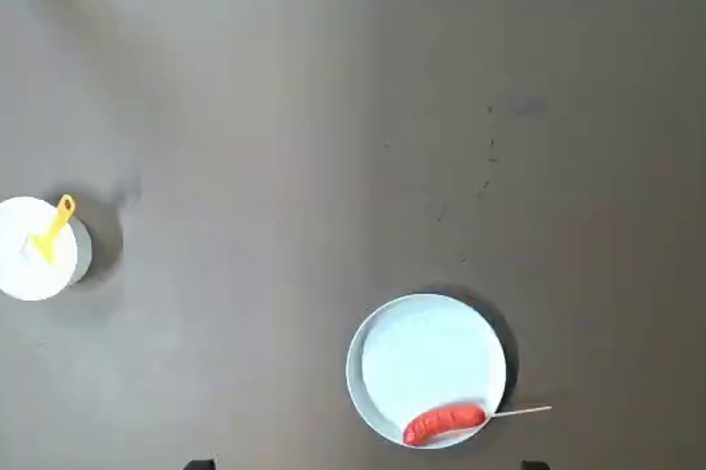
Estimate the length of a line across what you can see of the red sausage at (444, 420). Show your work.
Physical size ≈ 9.3 cm
Edge pixels: (404, 434), (481, 408)
Size in pixels = √((481 - 404)² + (434 - 408)²) = 81 px
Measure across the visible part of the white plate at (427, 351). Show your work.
Physical size ≈ 18.4 cm
Edge pixels: (348, 389), (497, 338)
Size in pixels = √((497 - 348)² + (389 - 338)²) = 157 px
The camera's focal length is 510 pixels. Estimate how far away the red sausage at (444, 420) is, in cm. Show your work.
Depth = focal length · physical size / size in pixels = 510 · 9.3 / 81 = 58.6 cm
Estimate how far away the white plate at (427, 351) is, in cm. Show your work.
Depth = focal length · physical size / size in pixels = 510 · 18.4 / 157 = 59.8 cm
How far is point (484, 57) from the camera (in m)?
0.57
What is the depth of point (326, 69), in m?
0.58
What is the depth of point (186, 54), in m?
0.59
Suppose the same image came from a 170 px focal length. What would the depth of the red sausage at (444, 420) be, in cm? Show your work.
Depth = focal length · physical size / size in pixels = 170 · 9.3 / 81 = 19.5 cm
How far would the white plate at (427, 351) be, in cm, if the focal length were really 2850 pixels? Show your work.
Depth = focal length · physical size / size in pixels = 2850 · 18.4 / 157 = 334.0 cm
